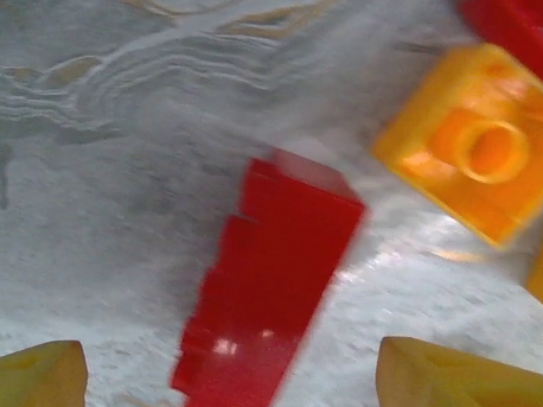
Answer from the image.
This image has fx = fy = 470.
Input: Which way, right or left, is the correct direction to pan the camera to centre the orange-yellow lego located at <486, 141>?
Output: right
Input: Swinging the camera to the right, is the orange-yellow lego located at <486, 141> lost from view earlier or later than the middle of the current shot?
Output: later
